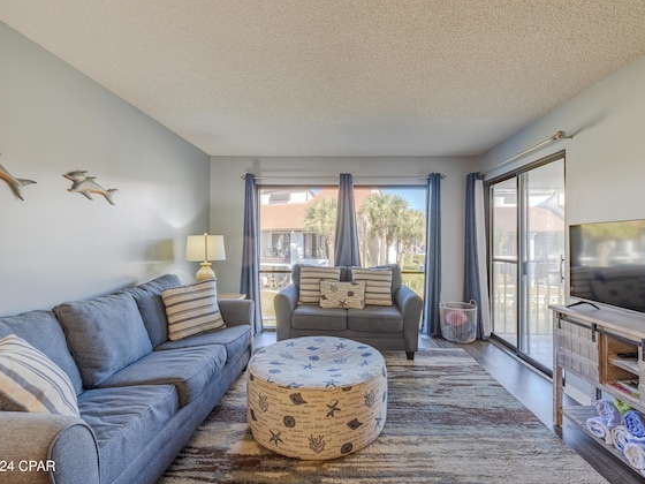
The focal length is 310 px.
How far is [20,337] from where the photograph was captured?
164 centimetres

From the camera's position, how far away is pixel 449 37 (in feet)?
5.76

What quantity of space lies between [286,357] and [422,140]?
2.80 metres

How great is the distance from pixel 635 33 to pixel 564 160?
42.3 inches

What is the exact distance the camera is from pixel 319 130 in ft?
11.1

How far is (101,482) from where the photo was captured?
1.25 m

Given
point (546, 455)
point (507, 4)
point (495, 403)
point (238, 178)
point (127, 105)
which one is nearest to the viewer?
point (507, 4)

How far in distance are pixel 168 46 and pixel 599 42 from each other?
2.56m

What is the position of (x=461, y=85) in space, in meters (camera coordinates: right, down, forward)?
(1.05, -1.17, 2.30)

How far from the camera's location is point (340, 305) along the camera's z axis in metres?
3.52

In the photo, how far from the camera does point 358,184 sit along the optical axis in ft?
14.4

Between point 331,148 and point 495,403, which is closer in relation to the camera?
point 495,403

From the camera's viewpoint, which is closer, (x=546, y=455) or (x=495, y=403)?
(x=546, y=455)

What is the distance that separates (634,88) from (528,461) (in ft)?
7.91

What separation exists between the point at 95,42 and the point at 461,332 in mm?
4276

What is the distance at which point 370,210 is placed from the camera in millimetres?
4482

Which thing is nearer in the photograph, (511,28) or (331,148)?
(511,28)

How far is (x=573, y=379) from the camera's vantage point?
245 cm

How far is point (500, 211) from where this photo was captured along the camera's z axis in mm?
3790

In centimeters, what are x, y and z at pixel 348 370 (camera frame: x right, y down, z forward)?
(17, 84, 203)

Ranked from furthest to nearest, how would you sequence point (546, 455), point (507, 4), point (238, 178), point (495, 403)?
point (238, 178)
point (495, 403)
point (546, 455)
point (507, 4)

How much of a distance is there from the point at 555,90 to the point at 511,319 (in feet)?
7.98

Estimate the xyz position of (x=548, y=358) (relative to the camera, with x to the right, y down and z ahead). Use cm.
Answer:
(220, 113, 291)
